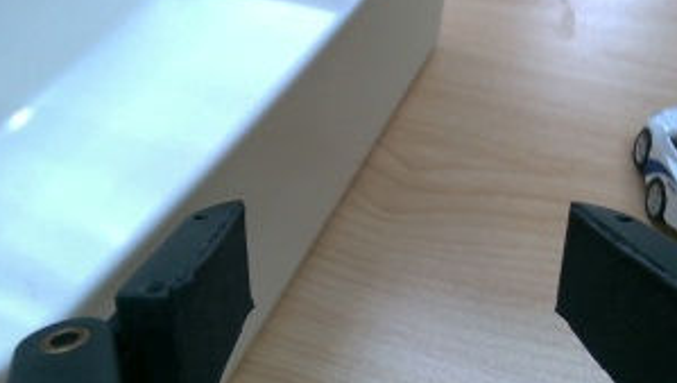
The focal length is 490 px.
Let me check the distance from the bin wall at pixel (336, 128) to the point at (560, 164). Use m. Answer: About 0.103 meters, straight-line.
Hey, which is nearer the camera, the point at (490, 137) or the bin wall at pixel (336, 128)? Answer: That would be the bin wall at pixel (336, 128).
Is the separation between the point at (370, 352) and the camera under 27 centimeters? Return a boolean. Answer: True
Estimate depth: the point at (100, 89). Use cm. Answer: It's about 27.2 centimeters away.
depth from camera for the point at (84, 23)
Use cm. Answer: Somewhere near 28.6 centimeters.
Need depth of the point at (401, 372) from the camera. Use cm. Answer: Depth: 16.3 centimeters.
